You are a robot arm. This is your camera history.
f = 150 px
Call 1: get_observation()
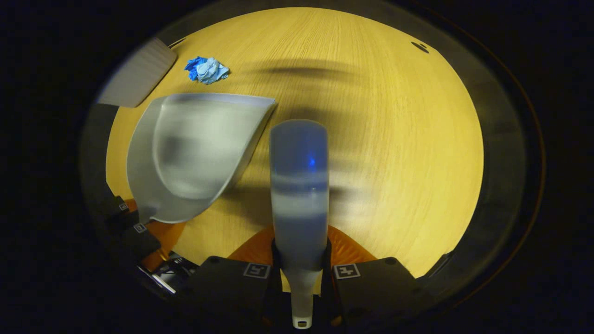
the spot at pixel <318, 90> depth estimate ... 16.6 cm
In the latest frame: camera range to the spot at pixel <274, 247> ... 9.6 cm
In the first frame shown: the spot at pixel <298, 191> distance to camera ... 8.4 cm
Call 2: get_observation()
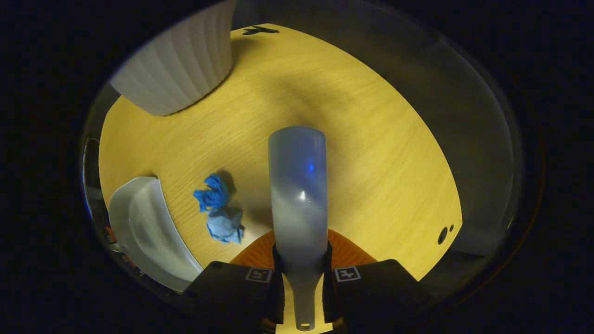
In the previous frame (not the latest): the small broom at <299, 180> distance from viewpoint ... 8.3 cm
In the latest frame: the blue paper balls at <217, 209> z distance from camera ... 14.0 cm
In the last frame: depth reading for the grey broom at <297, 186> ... 8.3 cm
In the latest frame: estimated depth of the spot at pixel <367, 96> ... 19.8 cm
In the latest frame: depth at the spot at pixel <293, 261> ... 8.4 cm
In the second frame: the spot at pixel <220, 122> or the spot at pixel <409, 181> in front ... the spot at pixel <220, 122>
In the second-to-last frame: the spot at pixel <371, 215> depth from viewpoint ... 17.3 cm
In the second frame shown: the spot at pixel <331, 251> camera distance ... 8.7 cm
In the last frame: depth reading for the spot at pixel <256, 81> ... 17.7 cm
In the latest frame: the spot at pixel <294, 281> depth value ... 8.7 cm
